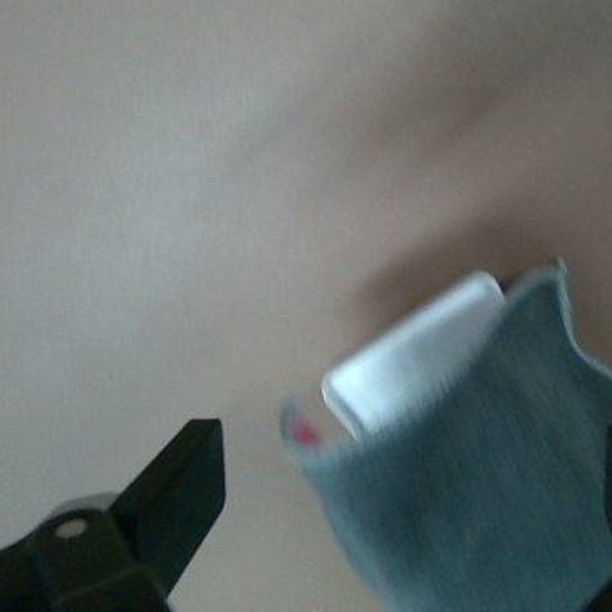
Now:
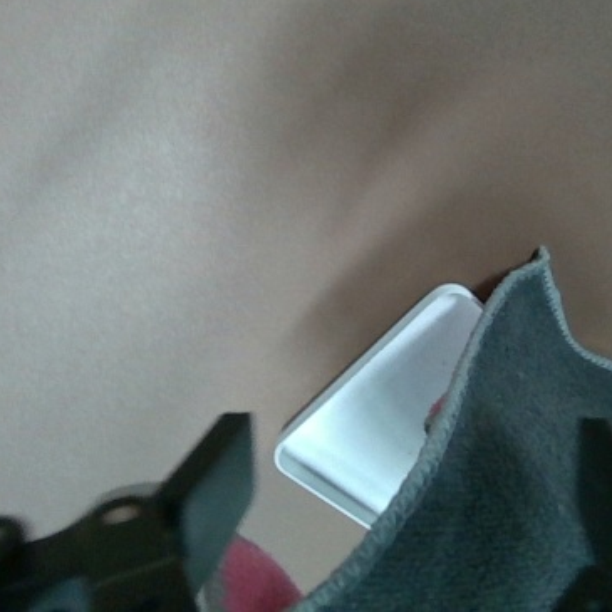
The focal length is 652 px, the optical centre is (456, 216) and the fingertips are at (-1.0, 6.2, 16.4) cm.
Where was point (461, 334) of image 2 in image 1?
[484, 315]
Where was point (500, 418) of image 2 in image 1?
[508, 371]
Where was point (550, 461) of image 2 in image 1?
[543, 410]
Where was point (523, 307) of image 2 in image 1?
[538, 303]
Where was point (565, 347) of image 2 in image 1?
[567, 345]
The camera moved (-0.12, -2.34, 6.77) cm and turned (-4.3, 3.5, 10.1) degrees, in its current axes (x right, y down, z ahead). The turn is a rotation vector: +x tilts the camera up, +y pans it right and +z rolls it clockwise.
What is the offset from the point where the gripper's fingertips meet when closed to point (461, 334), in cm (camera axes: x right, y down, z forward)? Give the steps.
In image 1: (484, 315)
Lens distortion: small
Corrected for the turn = (484, 315) rotated by (4.3, -3.5, -10.1) degrees = (457, 263)
Disparity in y = 263 - 334 = -71 px
Pixels from centre = 263 - 216 = 47 px
Depth = (focal length * move down - pixels from centre * move ahead) / disparity = (652 * (-2.34) - 47 * 6.77) / (-71) = (-1525.68 - 318.19) / (-71) = -1843.87 / (-71) = 26.0 cm
Right of the camera = (x - centre x) * depth / focal length = (461 - 456) * 26.0 / 652 = 0.2 cm
Down from the camera = (y - centre y) * depth / focal length = (334 - 216) * 26.0 / 652 = 4.7 cm
From the fingertips = (right, down, depth) - fingertips = (0.2, 4.7, 26.0) - (-1.0, 6.2, 16.4) = (1.2, -1.5, 9.6) cm
Between the fingers? no
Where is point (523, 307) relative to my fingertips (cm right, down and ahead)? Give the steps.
In image 1: (538, 303)
Lens distortion: small
Corrected for the turn = (538, 303) rotated by (4.3, -3.5, -10.1) degrees = (507, 241)
Disparity in y = 241 - 307 = -66 px
Pixels from centre = 241 - 216 = 25 px
Depth = (focal length * move down - pixels from centre * move ahead) / disparity = (652 * (-2.34) - 25 * 6.77) / (-66) = (-1525.68 - 169.25) / (-66) = -1694.93 / (-66) = 25.7 cm
Right of the camera = (x - centre x) * depth / focal length = (523 - 456) * 25.7 / 652 = 2.6 cm
Down from the camera = (y - centre y) * depth / focal length = (307 - 216) * 25.7 / 652 = 3.6 cm
From the fingertips = (right, down, depth) - fingertips = (2.6, 3.6, 25.7) - (-1.0, 6.2, 16.4) = (3.6, -2.6, 9.3) cm
Between the fingers? no
